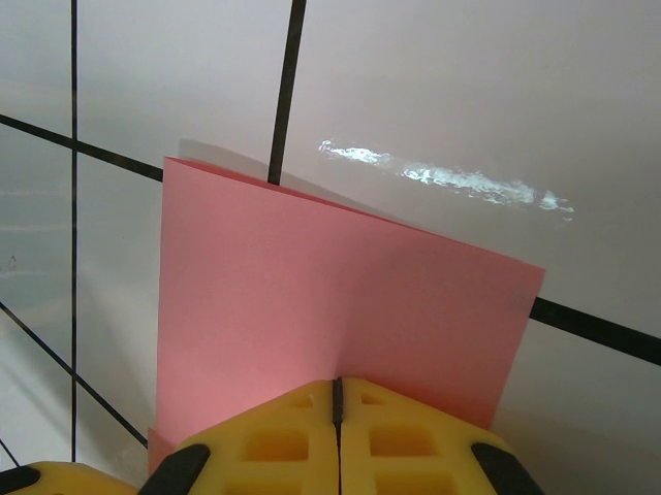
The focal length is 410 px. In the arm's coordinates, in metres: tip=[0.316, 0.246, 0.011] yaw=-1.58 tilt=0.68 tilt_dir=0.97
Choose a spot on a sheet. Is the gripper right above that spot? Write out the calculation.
Sheet: at (332, 277)
Spot straight below the gripper: (344, 398)
Gap right in the image: about -0.001 m
Gap up in the image: about 0.029 m
Image right, in the arm's axes = (cos(yaw), sin(yaw)) = (cos(-1.58), sin(-1.58)) = (-0.009, -1.000)
Image up, in the arm's axes = (-sin(yaw), cos(yaw)) = (1.000, -0.009)
Move = gap right * image right + gap up * image up = -0.001 * (-0.009, -1.000) + 0.029 * (1.000, -0.009) = (0.029, 0.001) m
Goal = tip + move = (0.316, 0.246) + (0.029, 0.001) = (0.345, 0.247) m
Distance to move = sqrt(0.029^2 + 0.001^2) = 0.029 m
Lined up (within 0.02 m)? 0.029 >= 0.02, so no
